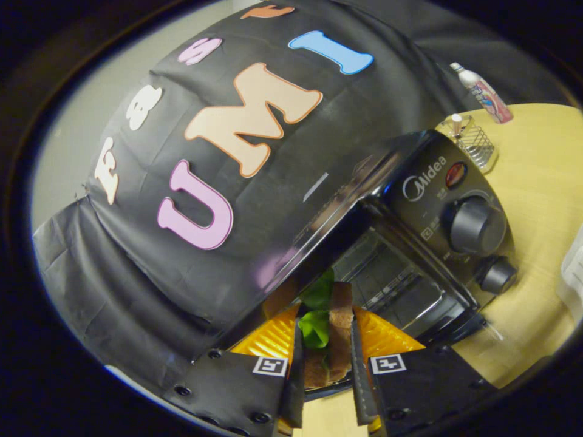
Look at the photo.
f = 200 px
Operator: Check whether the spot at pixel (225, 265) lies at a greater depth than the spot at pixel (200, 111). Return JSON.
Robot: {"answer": true}
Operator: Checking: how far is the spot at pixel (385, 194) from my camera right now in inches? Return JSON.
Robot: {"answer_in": 3}
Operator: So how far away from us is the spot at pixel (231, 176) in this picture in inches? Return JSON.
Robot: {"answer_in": 24}
